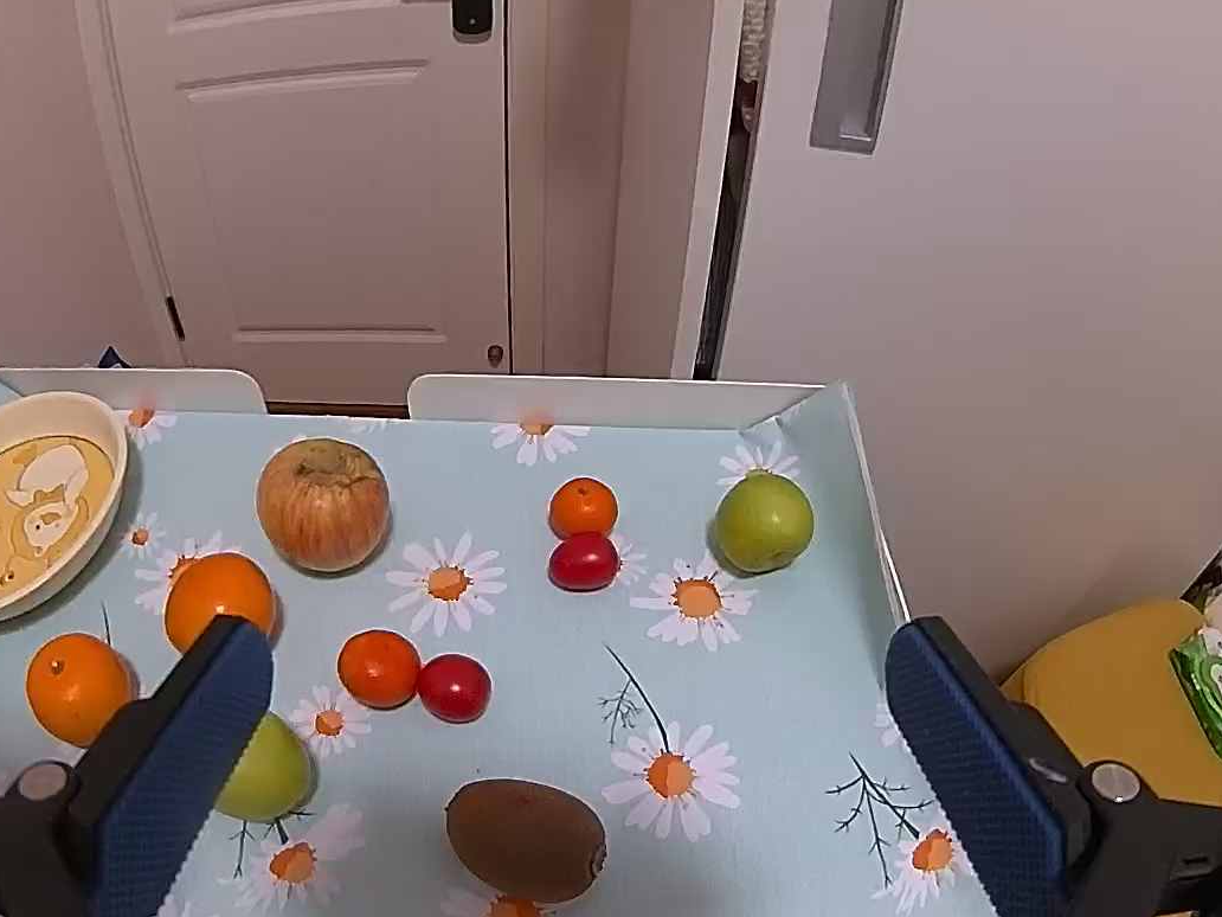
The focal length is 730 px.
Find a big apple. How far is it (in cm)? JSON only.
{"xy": [322, 502], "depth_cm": 34.0}
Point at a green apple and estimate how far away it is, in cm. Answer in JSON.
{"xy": [272, 767], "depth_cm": 25.3}
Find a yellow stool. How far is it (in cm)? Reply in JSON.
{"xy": [1143, 678], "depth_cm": 64.5}
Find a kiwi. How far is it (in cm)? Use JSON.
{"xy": [527, 822], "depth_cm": 24.8}
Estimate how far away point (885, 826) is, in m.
0.272
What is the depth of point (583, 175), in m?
1.237
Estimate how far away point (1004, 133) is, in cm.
40.2
